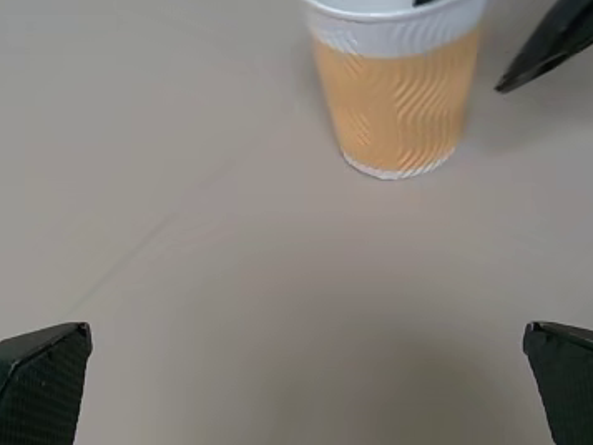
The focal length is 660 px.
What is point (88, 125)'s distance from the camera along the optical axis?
38.1cm

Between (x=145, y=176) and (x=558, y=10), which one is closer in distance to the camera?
(x=558, y=10)

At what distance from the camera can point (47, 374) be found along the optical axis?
8.0 cm

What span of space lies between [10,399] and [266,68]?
1.079ft

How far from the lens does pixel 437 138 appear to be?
291mm

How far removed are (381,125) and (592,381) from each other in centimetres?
20.2

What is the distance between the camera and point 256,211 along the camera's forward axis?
1.012ft

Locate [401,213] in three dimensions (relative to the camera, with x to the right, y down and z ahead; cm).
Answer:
(4.5, -0.3, 29.1)

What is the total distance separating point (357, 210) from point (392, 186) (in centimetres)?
2.0

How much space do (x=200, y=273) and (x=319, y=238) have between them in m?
0.055

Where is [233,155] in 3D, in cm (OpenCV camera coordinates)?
(-3.2, -3.4, 33.8)

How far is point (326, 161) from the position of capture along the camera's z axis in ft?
1.055

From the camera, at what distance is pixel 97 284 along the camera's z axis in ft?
0.969

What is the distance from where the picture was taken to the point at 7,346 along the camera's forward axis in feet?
0.272

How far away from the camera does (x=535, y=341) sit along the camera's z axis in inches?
4.10

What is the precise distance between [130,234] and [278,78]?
123 millimetres

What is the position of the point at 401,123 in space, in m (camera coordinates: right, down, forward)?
(0.042, -0.040, 0.277)

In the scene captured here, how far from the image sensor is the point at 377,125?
0.280m

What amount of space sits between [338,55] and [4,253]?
19.2 centimetres
